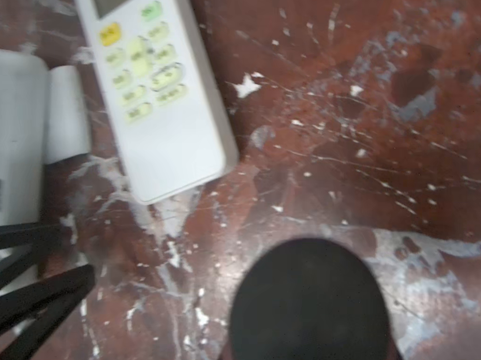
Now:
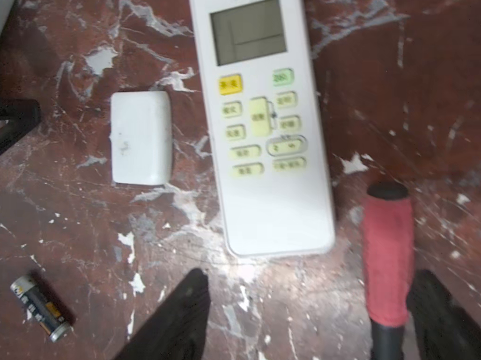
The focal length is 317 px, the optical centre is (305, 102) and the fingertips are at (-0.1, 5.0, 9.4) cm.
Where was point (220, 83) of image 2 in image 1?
[101, 35]
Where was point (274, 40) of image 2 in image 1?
out of view
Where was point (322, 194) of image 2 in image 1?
[206, 116]
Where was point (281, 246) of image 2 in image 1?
[180, 182]
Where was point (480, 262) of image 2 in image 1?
[388, 154]
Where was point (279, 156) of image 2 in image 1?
[161, 89]
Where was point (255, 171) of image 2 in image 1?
[143, 111]
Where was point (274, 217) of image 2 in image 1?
[168, 153]
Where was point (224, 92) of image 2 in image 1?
[106, 43]
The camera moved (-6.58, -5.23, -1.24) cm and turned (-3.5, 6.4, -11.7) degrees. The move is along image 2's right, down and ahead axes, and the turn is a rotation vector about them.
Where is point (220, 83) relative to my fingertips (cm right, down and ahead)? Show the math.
Match in image 1: (101, 35)
Lens distortion: small
Without the rotation = (101, 35) rotated by (3.5, -6.4, 11.7) degrees = (65, -40)
Shift in x = 65 - 220 = -155 px
Pixels from centre = 65 - 305 = -240 px
Depth = (focal length * move right - pixels from centre * move ahead) / shift = (317 * (-6.58) - (-240) * (-1.24)) / (-155) = (-2085.86 - 297.6) / (-155) = -2383.46 / (-155) = 15.4 cm
Right of the camera = (x - centre x) * depth / focal length = (220 - 305) * 15.4 / 317 = -4.1 cm
Down from the camera = (y - centre y) * depth / focal length = (83 - 102) * 15.4 / 317 = -0.9 cm
Offset = (right, down, depth) - fingertips = (-4.1, -0.9, 15.4) - (-0.1, 5.0, 9.4) = (-4.0, -5.9, 6.0) cm
Between the fingers? no
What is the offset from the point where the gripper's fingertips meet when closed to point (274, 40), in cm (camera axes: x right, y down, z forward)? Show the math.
Match in image 1: out of view, so can't triangulate
Estimated depth: about 14.9 cm
Right of the camera = (x - centre x) * depth / focal length = (274 - 305) * 14.9 / 317 = -1.5 cm
Down from the camera = (y - centre y) * depth / focal length = (40 - 102) * 14.9 / 317 = -2.9 cm
Offset = (right, down, depth) - fingertips = (-1.5, -2.9, 14.9) - (-0.1, 5.0, 9.4) = (-1.4, -7.9, 5.5) cm
Between the fingers? no
